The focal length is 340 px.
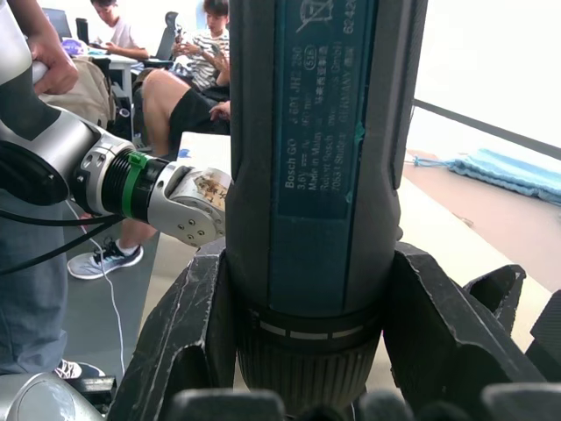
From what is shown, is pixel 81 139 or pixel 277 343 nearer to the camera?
pixel 277 343

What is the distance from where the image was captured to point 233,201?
0.228 feet

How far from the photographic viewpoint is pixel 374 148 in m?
0.061

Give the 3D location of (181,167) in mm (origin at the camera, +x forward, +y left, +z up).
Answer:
(274, 80, 35)

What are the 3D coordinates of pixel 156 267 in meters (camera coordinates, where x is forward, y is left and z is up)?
(0.309, 0.112, -0.049)

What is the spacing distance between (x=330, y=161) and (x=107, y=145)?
26.9 centimetres

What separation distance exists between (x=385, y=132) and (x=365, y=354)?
5.1 centimetres

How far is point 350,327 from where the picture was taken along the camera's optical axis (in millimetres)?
73

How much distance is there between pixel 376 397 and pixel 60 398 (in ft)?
1.192

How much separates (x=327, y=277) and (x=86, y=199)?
27.0 centimetres

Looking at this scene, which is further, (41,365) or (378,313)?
(41,365)

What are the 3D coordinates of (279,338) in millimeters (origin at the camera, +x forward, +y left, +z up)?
(74, 1, -27)

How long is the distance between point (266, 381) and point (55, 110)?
0.919 feet

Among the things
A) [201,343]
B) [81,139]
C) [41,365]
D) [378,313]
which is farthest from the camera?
[41,365]

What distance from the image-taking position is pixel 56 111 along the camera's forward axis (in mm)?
267

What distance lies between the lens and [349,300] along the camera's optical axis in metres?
0.070

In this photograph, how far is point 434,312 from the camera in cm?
6.1

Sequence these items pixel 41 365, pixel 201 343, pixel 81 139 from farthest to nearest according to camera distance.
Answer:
pixel 41 365, pixel 81 139, pixel 201 343

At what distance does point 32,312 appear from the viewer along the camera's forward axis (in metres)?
0.775

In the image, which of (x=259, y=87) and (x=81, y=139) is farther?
(x=81, y=139)

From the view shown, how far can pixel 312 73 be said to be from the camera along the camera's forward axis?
0.190ft

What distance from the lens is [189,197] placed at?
26.0 centimetres
